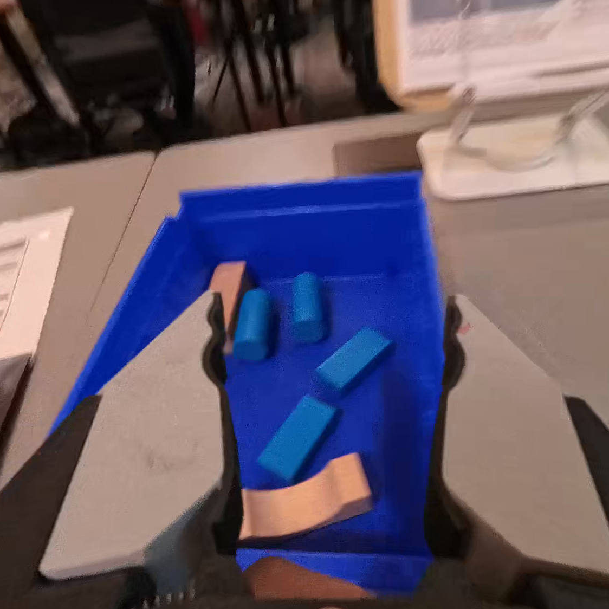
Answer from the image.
Depth order question: does the surface at (137, 306) come after the surface at (94, 389) going away from the camera? (yes/no) yes
closer to camera: the blue bin at (300, 201) or the surface at (70, 8)? the blue bin at (300, 201)
Range to the surface at (575, 56)? (in m) 0.380 metres
In this picture, how far from the camera is the surface at (544, 434)? (in m) 0.077 metres
